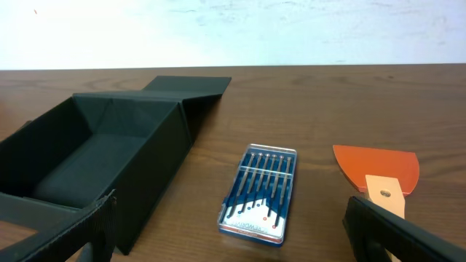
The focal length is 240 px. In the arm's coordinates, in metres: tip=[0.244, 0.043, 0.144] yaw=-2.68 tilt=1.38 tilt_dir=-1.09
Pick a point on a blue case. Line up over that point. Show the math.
Blue case: at (261, 191)
Spot straight below the gripper: below the picture
Gap right in the picture ≈ 0.017 m
Gap up in the picture ≈ 0.136 m
Picture right, in the arm's axes = (cos(yaw), sin(yaw)) = (cos(-2.68), sin(-2.68)) = (-0.895, -0.445)
Picture up, in the arm's axes = (-sin(yaw), cos(yaw)) = (0.445, -0.895)
Move = gap right × picture right + gap up × picture up = 0.017 × (-0.895, -0.445) + 0.136 × (0.445, -0.895) = (0.045, -0.129) m
New position = tip + move = (0.244, 0.043) + (0.045, -0.129) = (0.289, -0.086) m
Length of the move = √(0.045² + (-0.129)²) = 0.137 m
Lined up to begin with (within 0.02 m)? 0.137 ≥ 0.02, so no
